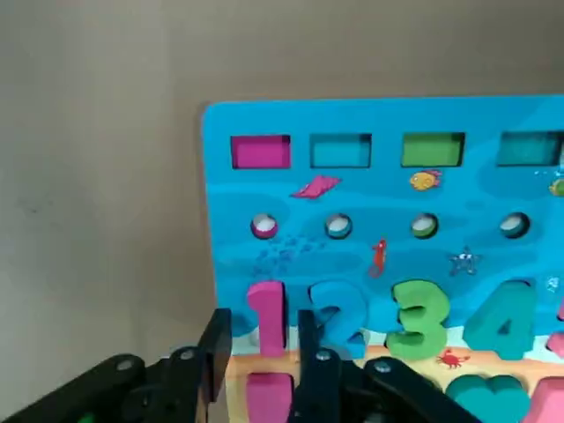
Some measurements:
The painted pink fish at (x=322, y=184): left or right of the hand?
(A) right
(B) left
(A)
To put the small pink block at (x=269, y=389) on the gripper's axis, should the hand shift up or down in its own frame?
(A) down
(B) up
(A)
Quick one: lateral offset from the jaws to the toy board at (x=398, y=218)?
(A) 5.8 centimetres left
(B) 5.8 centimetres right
(B)
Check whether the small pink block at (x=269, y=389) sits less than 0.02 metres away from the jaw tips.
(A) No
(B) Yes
(A)
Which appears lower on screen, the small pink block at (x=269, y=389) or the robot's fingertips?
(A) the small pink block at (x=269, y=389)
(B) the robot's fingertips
(A)
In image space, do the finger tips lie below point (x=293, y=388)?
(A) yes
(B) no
(B)
